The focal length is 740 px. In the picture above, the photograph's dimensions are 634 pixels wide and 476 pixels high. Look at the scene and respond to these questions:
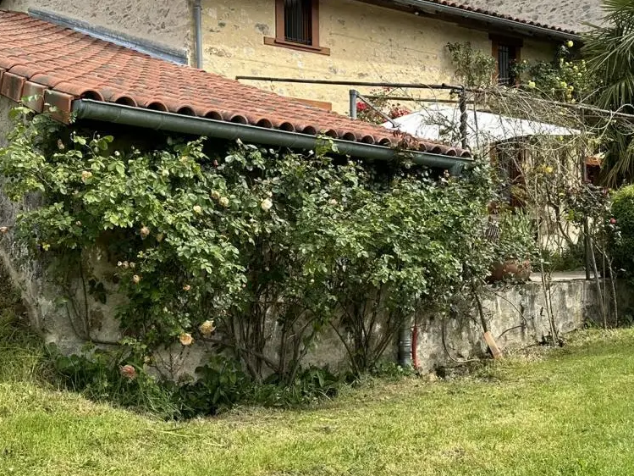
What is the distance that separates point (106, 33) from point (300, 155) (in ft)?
21.1

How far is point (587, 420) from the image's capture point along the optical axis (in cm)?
530

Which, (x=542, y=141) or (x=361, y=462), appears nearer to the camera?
(x=361, y=462)

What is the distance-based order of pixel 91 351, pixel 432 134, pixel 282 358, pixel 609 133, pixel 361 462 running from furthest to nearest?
pixel 609 133, pixel 432 134, pixel 282 358, pixel 91 351, pixel 361 462

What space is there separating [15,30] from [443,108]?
5784 millimetres

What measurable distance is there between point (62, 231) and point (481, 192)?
4250 mm

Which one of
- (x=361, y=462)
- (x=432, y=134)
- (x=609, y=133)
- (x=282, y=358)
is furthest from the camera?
(x=609, y=133)

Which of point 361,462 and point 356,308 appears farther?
point 356,308

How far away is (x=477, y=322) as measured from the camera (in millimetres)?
8255

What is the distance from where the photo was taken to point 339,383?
6.82 meters

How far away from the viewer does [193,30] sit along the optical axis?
10.1 metres

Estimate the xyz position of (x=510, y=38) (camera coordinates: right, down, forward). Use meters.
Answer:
(3.86, -3.97, 14.76)

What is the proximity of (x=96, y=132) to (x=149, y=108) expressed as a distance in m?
0.48

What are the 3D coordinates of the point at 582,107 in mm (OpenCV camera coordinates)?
(3415, -1673, 9557)

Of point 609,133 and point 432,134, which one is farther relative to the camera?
point 609,133

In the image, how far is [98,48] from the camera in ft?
30.8

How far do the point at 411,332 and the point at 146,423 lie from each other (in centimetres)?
330

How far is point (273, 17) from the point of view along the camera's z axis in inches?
437

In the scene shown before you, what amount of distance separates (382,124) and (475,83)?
4.57 meters

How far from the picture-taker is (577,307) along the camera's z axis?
954 centimetres

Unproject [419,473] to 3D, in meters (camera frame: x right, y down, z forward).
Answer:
(0.59, 1.37, 4.36)

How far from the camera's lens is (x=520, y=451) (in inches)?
184

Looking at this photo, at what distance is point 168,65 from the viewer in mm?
9128
